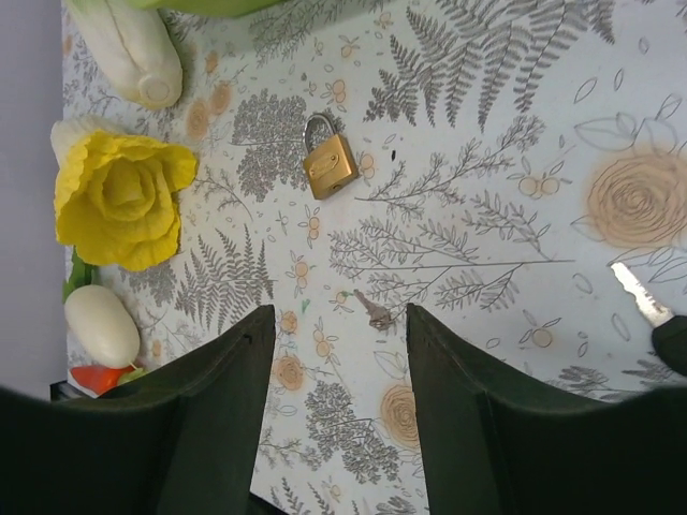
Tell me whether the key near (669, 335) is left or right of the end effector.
Right.
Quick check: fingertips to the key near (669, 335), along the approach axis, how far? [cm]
0.8 centimetres.
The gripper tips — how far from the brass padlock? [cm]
15.6 centimetres.
